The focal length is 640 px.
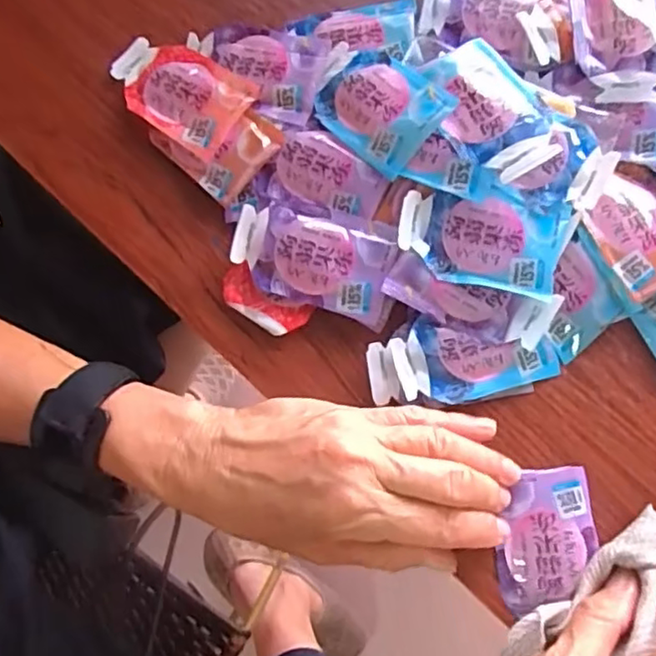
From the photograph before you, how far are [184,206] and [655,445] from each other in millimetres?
263

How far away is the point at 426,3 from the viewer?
336 millimetres

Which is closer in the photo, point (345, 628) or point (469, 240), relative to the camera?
point (469, 240)

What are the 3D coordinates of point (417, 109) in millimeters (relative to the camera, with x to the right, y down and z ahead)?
(43, -104, 308)

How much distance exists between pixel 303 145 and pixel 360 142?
2.9 cm

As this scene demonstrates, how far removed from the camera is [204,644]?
19.15 inches

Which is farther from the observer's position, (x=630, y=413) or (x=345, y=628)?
(x=345, y=628)

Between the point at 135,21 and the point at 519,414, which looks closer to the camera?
the point at 519,414

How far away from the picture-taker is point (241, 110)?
0.331 meters

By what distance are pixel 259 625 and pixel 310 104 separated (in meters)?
0.474

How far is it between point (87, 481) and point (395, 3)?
29.8 centimetres

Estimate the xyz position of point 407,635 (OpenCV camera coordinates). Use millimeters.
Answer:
(116, 449, 939)

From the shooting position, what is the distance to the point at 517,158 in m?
0.295

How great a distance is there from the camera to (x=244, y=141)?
1.075 feet

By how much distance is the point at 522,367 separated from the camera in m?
0.313

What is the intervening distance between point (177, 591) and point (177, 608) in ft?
0.051

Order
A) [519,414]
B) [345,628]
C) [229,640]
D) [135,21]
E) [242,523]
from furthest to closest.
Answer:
[345,628] > [229,640] > [135,21] > [519,414] > [242,523]

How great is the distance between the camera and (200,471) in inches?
11.33

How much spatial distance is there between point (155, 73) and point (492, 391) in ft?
0.780

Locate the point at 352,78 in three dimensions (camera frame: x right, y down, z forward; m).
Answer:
(0.012, -0.127, 0.326)

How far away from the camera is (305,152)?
0.322 meters

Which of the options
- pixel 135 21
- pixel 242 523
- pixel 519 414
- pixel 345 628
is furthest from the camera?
pixel 345 628

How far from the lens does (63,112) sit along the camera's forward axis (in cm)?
34.4
